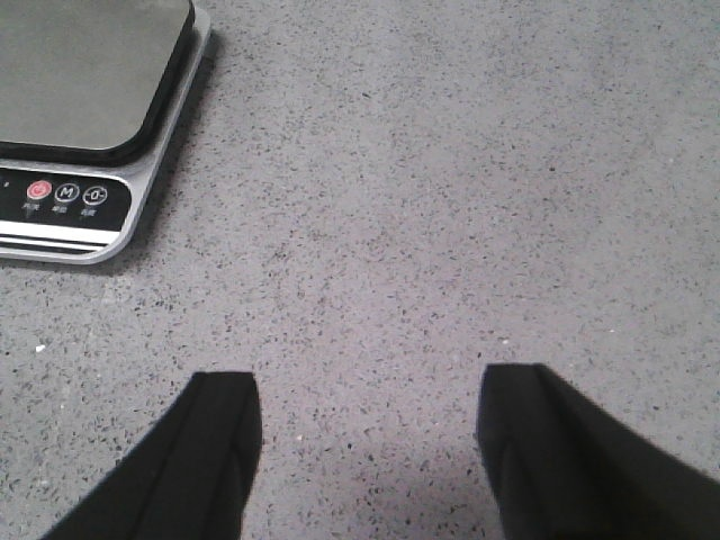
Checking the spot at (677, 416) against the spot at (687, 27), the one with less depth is the spot at (677, 416).
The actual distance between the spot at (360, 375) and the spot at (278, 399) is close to 0.039 m.
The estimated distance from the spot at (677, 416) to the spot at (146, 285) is 0.259 m.
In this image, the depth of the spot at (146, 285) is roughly 0.281 m.
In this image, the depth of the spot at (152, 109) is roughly 0.303 m.
